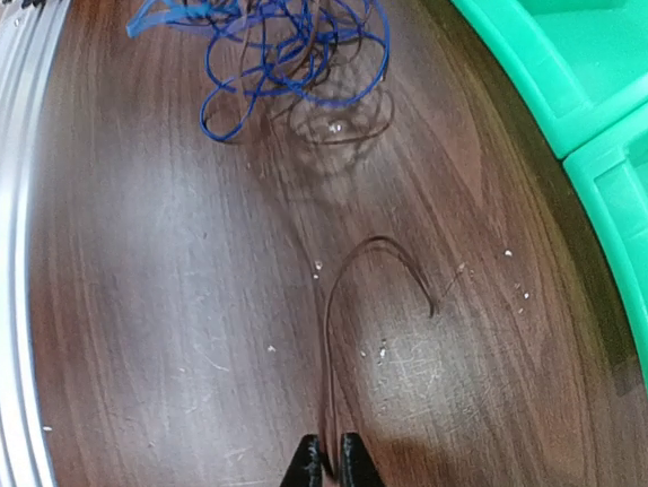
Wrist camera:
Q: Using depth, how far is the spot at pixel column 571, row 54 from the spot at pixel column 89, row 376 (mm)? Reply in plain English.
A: Roughly 349 millimeters in a straight line.
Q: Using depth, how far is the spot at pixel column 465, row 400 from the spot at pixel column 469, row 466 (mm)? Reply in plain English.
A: Roughly 31 millimeters in a straight line.
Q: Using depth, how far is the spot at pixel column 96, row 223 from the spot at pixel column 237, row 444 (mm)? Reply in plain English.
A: Roughly 146 millimeters in a straight line.
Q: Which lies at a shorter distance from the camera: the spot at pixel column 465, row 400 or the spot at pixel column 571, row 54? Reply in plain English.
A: It looks like the spot at pixel column 465, row 400 is nearer.
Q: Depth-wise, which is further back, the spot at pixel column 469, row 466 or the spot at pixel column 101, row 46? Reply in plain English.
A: Probably the spot at pixel column 101, row 46.
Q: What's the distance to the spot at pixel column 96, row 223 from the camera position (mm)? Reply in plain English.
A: Maybe 198 millimeters.
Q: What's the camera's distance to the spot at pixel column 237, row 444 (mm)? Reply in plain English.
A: It's 157 millimeters away.
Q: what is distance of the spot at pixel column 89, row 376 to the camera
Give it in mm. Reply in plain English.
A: Roughly 173 millimeters.
